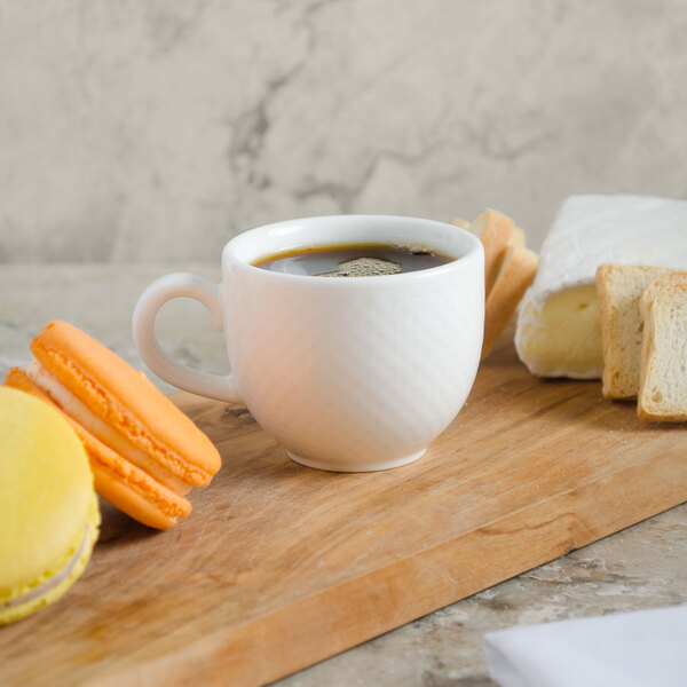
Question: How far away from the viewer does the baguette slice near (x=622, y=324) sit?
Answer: 41.9 centimetres

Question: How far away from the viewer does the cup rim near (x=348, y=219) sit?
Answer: 40.3 centimetres

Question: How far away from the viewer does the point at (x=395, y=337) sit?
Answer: 35.4 centimetres

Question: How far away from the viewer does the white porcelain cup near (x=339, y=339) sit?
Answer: 35.3 centimetres

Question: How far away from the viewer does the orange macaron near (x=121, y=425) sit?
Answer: 33.6 centimetres

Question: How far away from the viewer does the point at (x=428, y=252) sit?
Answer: 38.9 centimetres

